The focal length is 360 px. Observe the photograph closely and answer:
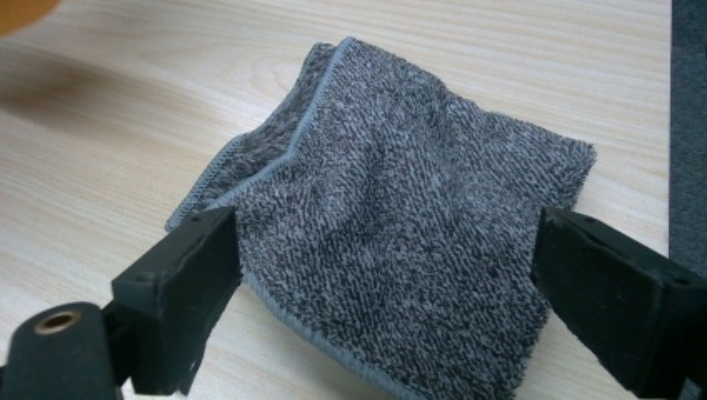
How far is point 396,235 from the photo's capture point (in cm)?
13.8

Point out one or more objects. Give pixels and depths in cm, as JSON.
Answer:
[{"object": "cloth", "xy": [401, 217], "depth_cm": 14.0}]

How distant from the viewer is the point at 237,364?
0.479 feet

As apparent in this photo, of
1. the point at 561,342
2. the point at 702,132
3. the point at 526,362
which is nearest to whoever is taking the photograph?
the point at 526,362

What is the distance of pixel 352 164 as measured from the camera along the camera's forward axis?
0.492ft

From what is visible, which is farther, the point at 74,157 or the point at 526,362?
the point at 74,157

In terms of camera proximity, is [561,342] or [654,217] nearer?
[561,342]

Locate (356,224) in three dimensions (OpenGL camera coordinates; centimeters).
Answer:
(0.1, -0.9, -14.0)

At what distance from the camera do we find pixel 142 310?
2.42 inches

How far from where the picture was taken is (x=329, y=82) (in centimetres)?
18.3

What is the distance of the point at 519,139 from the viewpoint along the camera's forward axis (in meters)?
0.160

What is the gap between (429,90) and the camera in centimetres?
17.1

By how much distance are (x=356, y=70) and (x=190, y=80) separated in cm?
10.8

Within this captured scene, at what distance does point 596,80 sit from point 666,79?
3.7 cm

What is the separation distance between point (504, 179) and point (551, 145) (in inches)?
0.92

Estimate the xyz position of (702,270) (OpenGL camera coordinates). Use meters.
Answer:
(0.695, -0.142, -0.716)

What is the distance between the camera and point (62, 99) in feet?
0.716

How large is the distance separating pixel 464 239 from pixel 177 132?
164 millimetres
